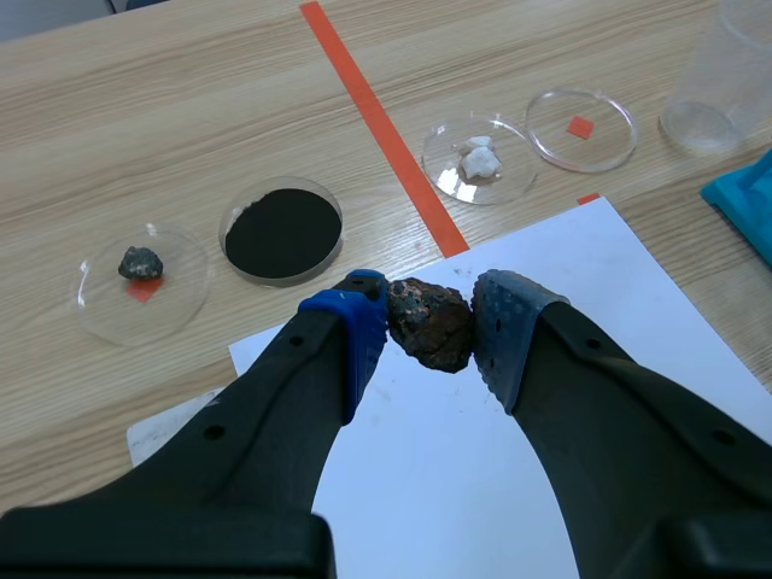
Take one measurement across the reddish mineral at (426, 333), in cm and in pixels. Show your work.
Physical span ≈ 2.6 cm
Opposite edges: (422, 364), (435, 284)
Span in the image = sqrt((435 - 422)^2 + (364 - 284)^2) = 81 px
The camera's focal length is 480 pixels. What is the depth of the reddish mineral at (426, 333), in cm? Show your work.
Distance from the camera = focal length * physical span / span in the image = 480 * 2.6 / 81 = 15.4 cm
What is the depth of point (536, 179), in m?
0.369
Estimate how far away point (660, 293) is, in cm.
32.4
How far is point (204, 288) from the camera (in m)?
0.323
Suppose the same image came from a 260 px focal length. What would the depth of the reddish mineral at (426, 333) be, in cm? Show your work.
Distance from the camera = focal length * physical span / span in the image = 260 * 2.6 / 81 = 8.3 cm
